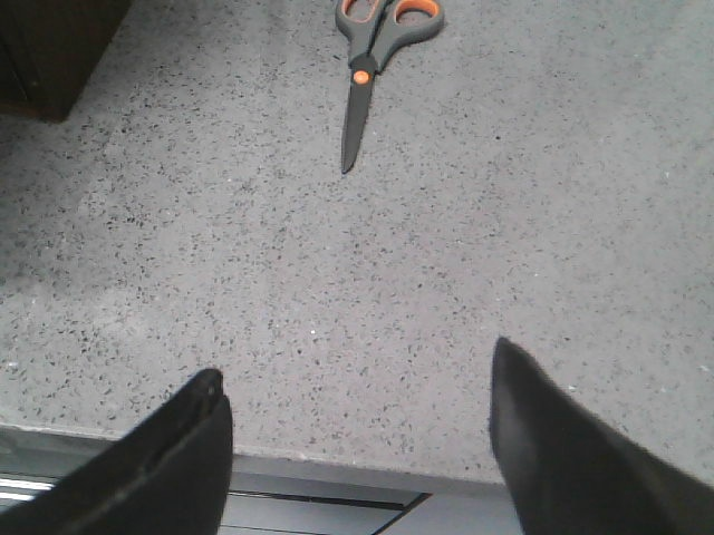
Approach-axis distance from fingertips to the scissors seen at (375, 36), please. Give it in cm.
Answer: Only counting the approach direction, the scissors seen at (375, 36) is forward of the fingertip plane by 33.3 cm.
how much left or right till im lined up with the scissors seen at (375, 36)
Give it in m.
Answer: The left-right offset of the scissors seen at (375, 36) with respect to the end effector is 0.010 m right.
